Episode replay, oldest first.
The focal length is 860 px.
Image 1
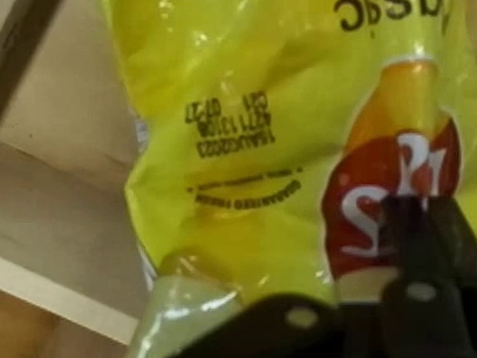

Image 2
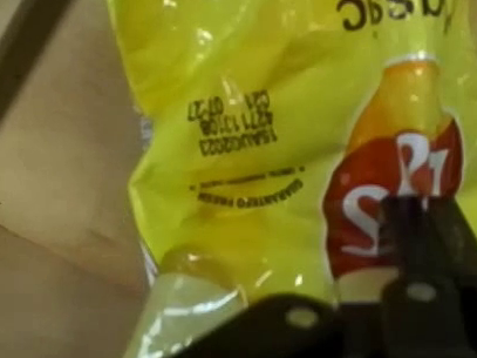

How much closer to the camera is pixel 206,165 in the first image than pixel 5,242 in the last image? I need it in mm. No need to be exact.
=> 172 millimeters
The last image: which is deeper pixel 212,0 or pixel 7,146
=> pixel 7,146
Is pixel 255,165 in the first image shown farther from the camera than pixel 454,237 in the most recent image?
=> yes
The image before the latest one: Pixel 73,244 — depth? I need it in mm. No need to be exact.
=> 365 millimeters
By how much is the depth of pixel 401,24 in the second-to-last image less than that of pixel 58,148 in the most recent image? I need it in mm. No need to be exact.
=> 180 millimeters
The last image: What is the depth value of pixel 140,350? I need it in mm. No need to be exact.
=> 175 millimeters
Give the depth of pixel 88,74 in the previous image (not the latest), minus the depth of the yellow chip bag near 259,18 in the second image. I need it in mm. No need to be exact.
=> 226 millimeters
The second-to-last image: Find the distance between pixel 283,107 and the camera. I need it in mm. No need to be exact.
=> 166 millimeters
